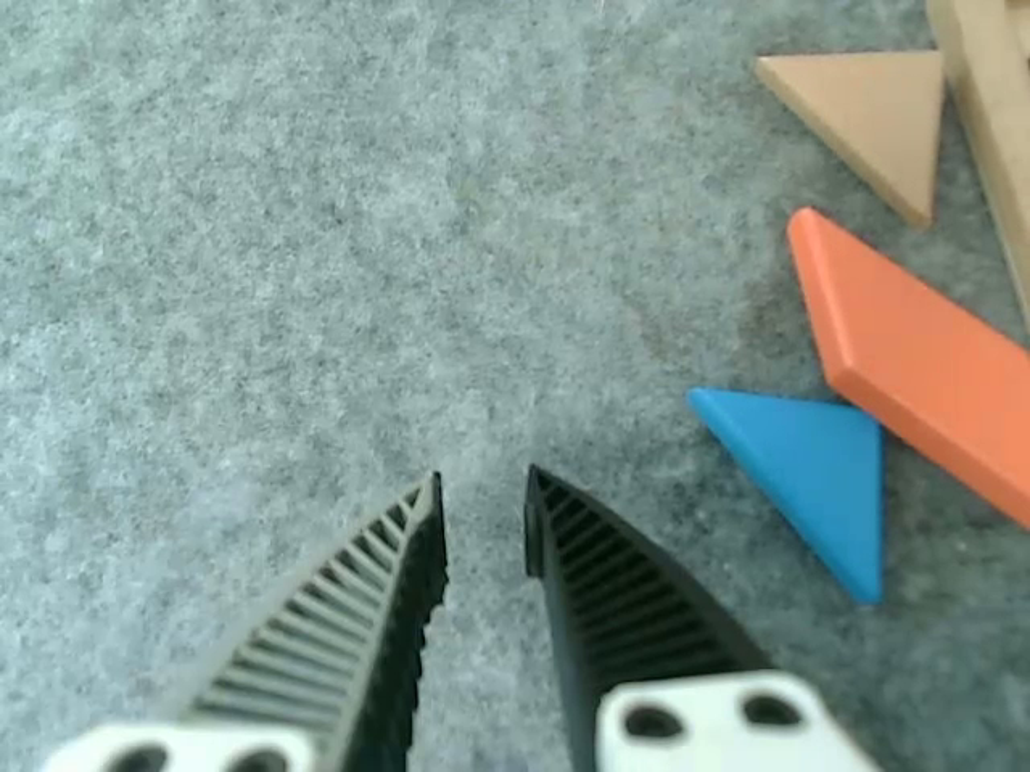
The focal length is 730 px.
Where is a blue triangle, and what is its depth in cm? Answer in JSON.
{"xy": [813, 483], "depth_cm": 12.1}
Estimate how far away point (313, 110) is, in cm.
14.7
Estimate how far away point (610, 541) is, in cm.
10.3
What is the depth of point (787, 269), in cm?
13.2
